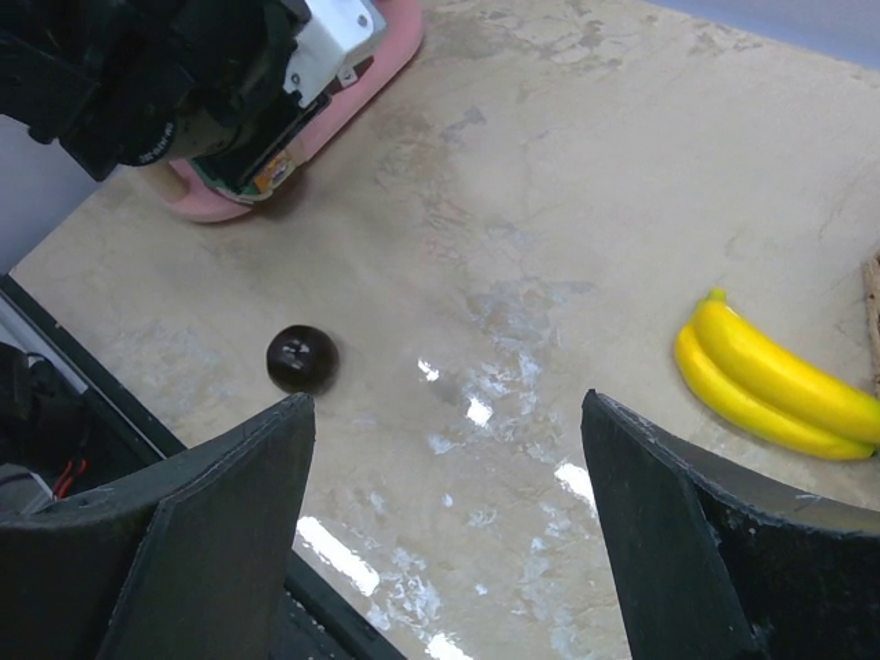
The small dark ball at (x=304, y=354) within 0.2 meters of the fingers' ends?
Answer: No
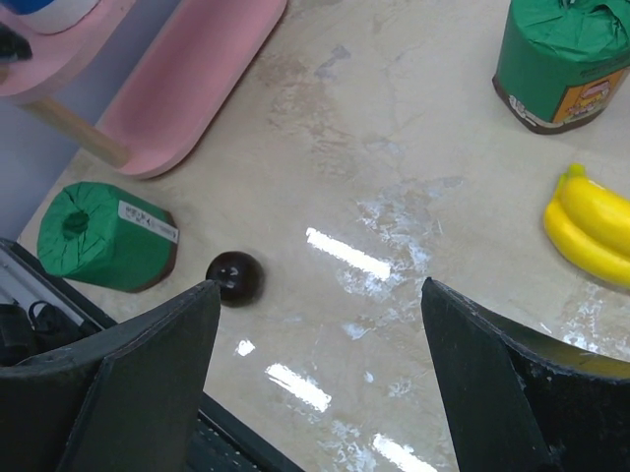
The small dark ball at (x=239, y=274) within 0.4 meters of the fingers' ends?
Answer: Yes
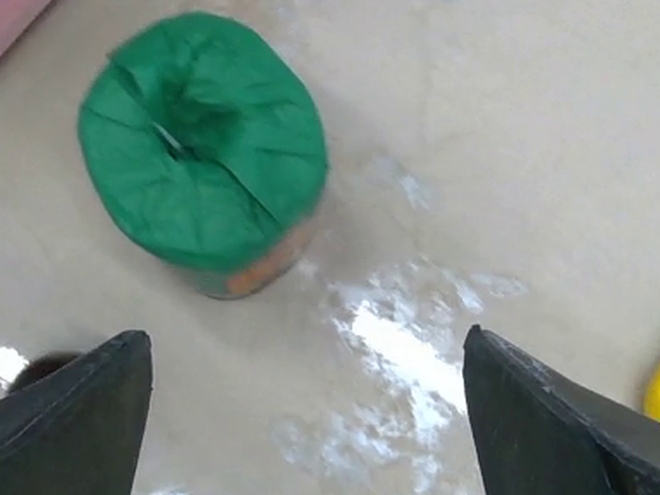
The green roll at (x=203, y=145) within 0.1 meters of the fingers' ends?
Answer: No
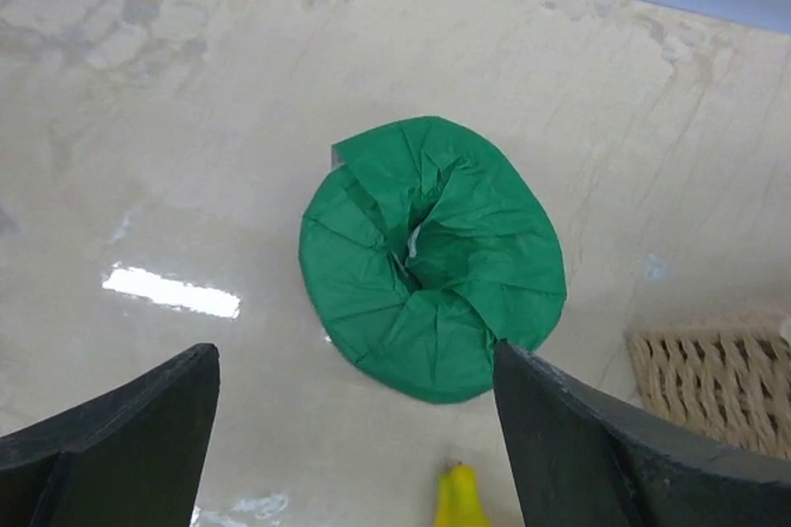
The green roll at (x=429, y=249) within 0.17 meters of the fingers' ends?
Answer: Yes
